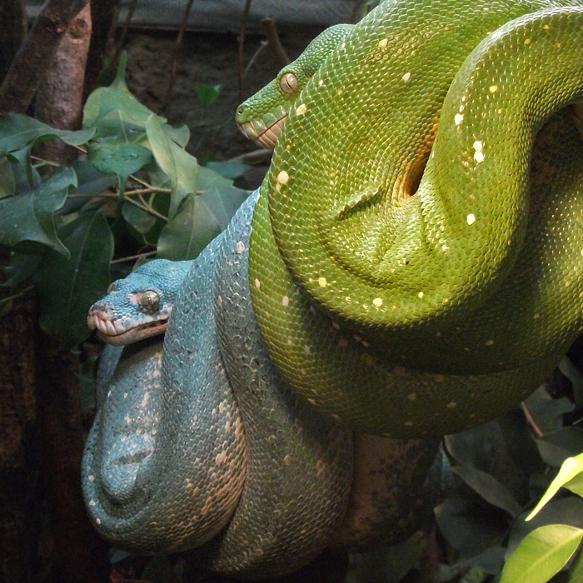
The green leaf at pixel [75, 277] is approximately 0.04 metres in width.
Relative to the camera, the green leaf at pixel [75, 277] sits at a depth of 0.56 metres.
